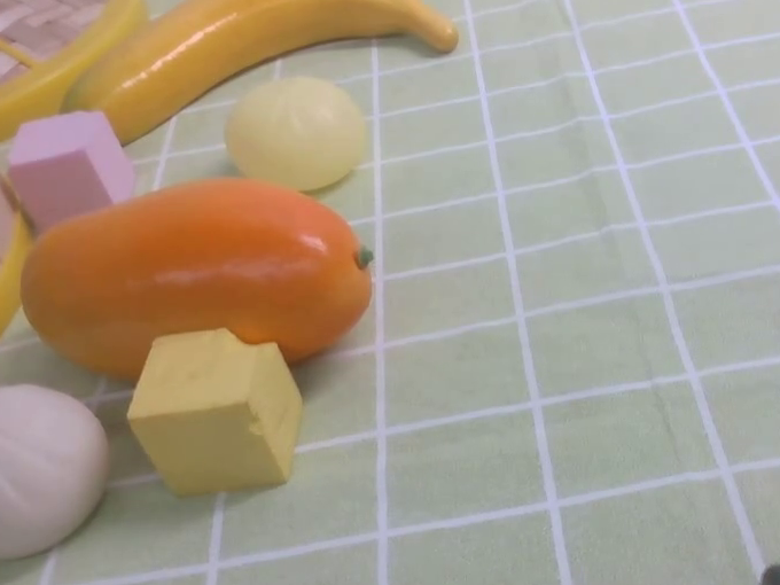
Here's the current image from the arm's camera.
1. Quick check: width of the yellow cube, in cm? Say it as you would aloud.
Five centimetres.
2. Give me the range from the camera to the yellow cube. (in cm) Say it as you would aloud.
Thirty centimetres.
